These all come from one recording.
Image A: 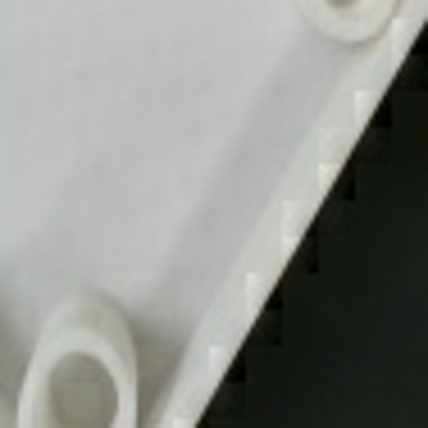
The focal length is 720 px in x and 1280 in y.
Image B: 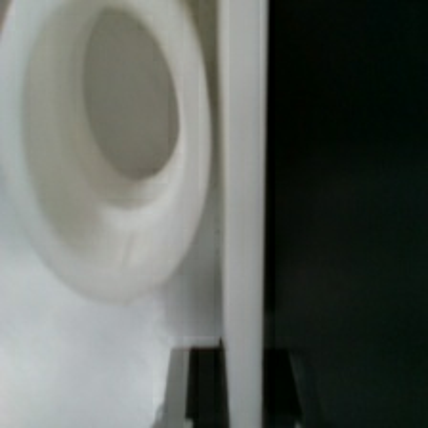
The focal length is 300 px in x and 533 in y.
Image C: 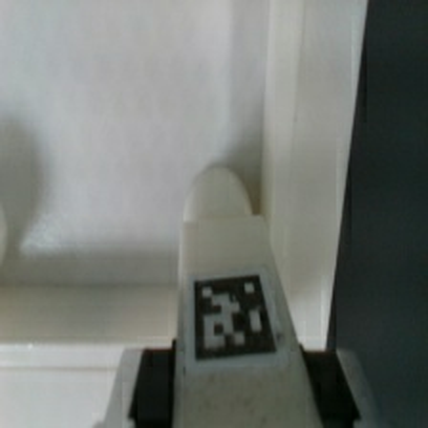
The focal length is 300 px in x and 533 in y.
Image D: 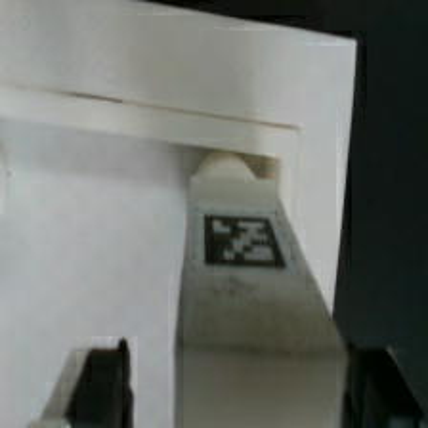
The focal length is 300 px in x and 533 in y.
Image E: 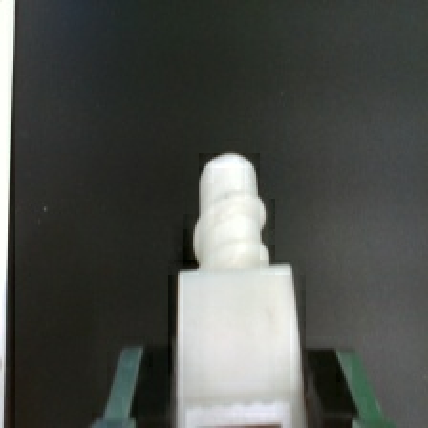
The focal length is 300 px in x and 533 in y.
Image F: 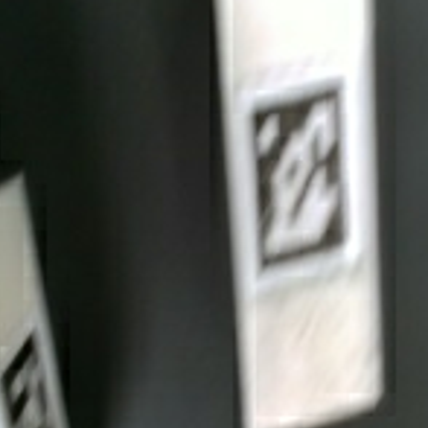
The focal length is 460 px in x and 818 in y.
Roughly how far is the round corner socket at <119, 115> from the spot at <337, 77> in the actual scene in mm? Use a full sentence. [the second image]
Measured point to point, the round corner socket at <119, 115> and the spot at <337, 77> are 55 mm apart.
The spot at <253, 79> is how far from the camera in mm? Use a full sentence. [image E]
In camera coordinates, the spot at <253, 79> has a depth of 149 mm.
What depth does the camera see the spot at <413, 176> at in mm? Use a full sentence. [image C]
The estimated depth of the spot at <413, 176> from the camera is 143 mm.
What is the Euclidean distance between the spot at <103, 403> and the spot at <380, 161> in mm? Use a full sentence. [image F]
In the real scene, the spot at <103, 403> and the spot at <380, 161> are separated by 89 mm, point to point.
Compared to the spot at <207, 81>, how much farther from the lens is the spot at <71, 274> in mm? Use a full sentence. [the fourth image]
The distance from the camera to the spot at <71, 274> exceeds that to the spot at <207, 81> by 31 mm.
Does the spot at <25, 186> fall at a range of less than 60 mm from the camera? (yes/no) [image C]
no
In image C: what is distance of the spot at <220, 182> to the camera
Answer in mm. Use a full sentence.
The distance from the camera to the spot at <220, 182> is 133 mm.
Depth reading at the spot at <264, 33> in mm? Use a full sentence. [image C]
The z-distance from the camera to the spot at <264, 33> is 125 mm.
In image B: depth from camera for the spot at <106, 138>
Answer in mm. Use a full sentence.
The estimated depth of the spot at <106, 138> from the camera is 73 mm.
